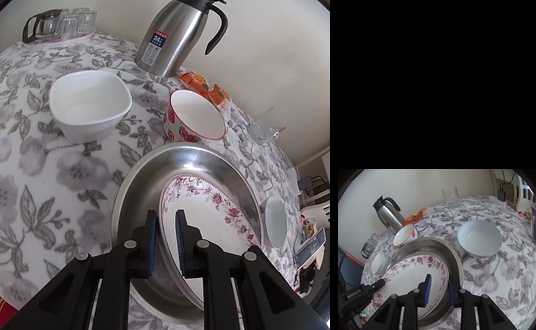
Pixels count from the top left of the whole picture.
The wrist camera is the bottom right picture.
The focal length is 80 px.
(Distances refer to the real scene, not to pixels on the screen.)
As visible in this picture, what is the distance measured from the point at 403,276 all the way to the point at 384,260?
0.145 meters

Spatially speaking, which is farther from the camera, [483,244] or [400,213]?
[400,213]

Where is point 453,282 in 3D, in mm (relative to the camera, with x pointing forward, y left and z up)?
(99, -21, -35)

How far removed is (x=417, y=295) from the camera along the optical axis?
7.3cm

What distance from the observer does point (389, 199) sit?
250mm

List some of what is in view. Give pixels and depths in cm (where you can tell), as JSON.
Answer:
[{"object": "strawberry bowl", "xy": [404, 235], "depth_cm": 32.4}, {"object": "pale round bowl", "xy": [478, 239], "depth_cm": 18.2}, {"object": "phone", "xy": [533, 224]}, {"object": "large steel basin", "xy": [437, 242], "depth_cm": 18.8}, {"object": "glass mug", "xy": [451, 198]}, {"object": "orange snack packet", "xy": [417, 216], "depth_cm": 37.0}]

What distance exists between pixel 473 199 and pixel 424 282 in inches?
20.36

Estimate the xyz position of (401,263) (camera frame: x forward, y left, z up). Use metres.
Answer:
(0.201, 0.107, -0.021)

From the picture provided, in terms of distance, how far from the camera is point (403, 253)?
229mm

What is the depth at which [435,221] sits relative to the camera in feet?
1.064

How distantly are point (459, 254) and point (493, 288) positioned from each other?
130 millimetres

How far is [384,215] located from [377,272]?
320mm

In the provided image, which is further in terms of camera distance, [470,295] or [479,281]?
[479,281]

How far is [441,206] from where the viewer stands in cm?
40.3

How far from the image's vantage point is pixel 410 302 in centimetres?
6.1

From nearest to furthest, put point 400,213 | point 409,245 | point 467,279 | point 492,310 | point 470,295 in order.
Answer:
point 492,310
point 470,295
point 467,279
point 409,245
point 400,213

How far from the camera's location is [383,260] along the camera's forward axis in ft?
0.824

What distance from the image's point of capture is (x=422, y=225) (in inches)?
13.58
